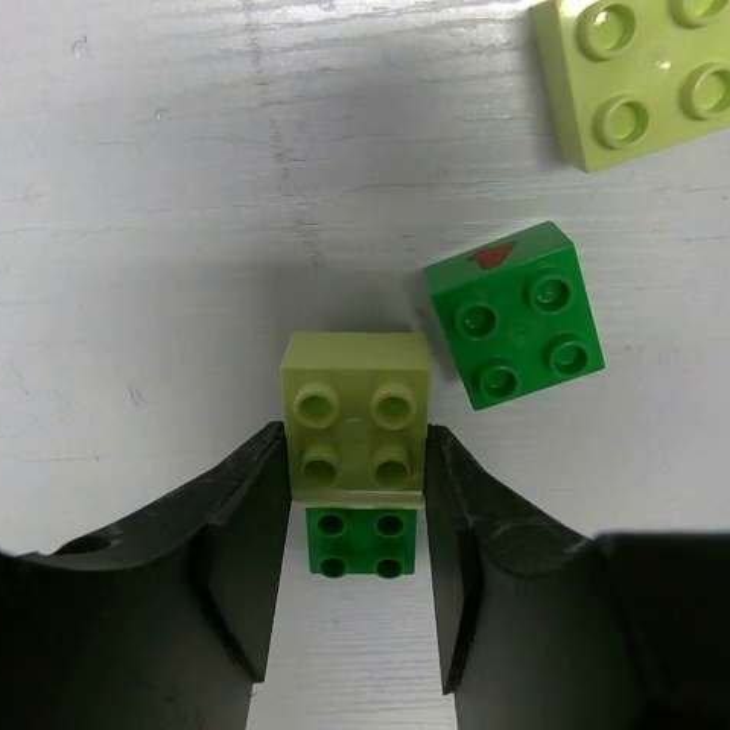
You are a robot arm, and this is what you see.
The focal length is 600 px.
the pale yellow-green lego at column 645, row 75 side-to-side offset ... 5.3 centimetres right
lateral move to align with the dark green lego at column 510, row 303 ... 3.3 centimetres right
